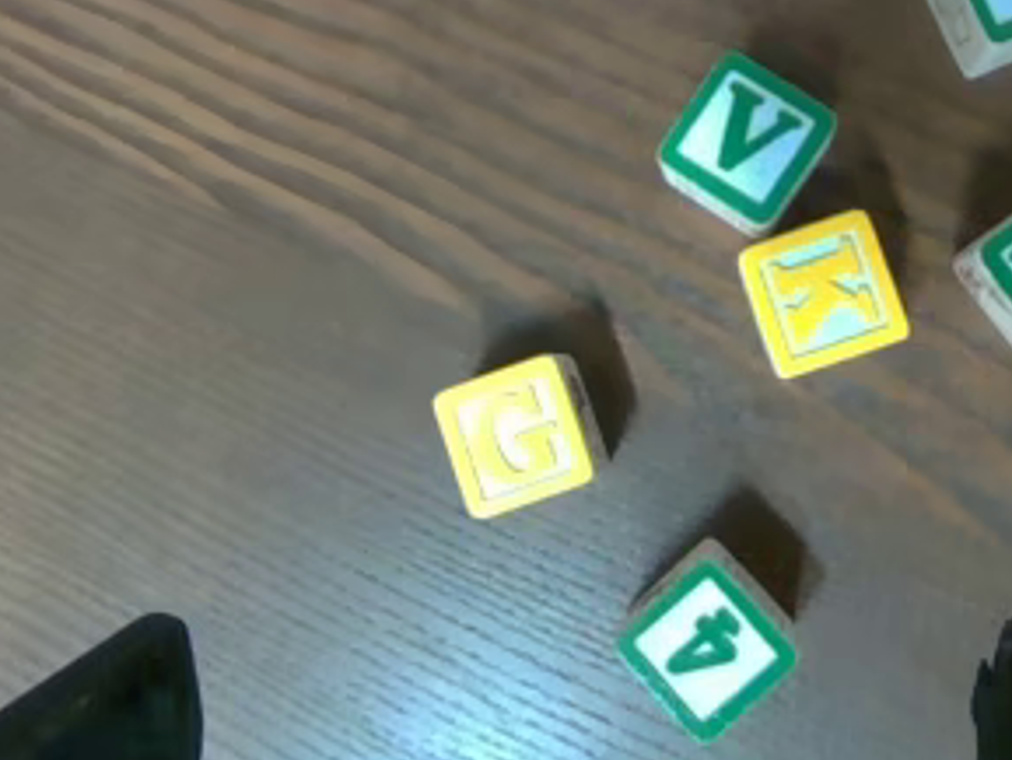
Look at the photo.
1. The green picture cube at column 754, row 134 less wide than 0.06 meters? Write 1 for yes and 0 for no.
1
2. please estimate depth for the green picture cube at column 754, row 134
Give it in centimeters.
25.4 centimeters.
